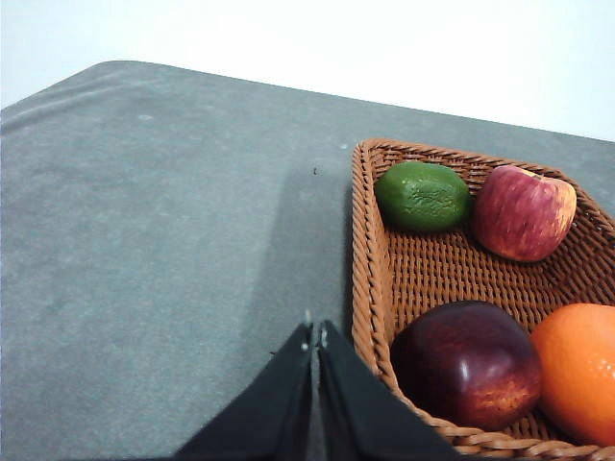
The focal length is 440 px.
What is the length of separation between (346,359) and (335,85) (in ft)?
2.198

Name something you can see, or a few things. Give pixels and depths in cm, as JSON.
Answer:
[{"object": "dark red apple", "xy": [467, 363], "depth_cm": 19.1}, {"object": "green fruit", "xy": [423, 194], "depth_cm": 34.0}]

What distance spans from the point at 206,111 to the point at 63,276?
13.43 inches

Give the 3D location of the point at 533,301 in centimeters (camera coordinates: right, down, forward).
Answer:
(15.6, 5.2, 32.1)

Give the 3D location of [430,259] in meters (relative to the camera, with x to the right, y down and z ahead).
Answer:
(0.088, 0.024, 0.344)

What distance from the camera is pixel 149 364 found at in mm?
241

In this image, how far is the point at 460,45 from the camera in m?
0.667

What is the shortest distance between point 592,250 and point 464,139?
0.337 meters

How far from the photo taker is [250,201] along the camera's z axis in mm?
402

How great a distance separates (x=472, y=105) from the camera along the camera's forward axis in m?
0.718

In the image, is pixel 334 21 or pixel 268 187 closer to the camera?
pixel 268 187

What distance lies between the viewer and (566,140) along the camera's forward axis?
0.700 m

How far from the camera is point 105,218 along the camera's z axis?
0.346m

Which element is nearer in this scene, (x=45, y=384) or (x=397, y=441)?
(x=397, y=441)

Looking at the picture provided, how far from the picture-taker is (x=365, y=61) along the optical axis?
2.264ft

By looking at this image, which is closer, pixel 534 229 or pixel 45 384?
pixel 45 384

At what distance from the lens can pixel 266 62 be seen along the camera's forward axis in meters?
0.703

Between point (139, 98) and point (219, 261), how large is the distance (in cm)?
36.2
